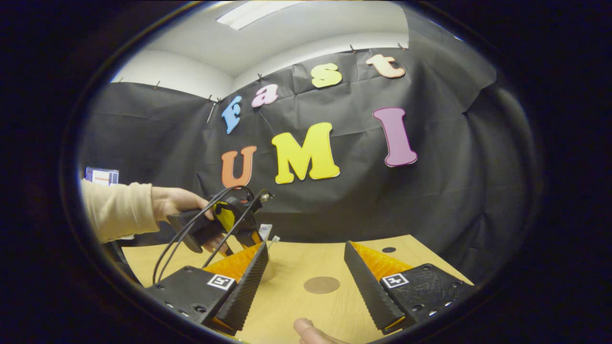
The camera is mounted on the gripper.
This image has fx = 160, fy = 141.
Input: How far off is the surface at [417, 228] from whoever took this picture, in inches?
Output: 19.5in
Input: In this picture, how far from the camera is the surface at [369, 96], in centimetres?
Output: 65.0cm
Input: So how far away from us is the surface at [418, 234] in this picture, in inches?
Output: 19.2in
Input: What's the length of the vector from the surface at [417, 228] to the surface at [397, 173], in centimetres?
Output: 29.2cm
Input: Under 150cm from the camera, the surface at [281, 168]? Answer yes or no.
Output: yes
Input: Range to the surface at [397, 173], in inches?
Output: 22.0in
